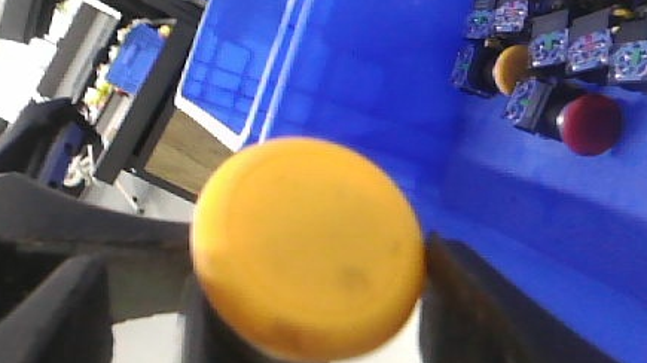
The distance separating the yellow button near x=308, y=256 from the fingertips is 13mm.
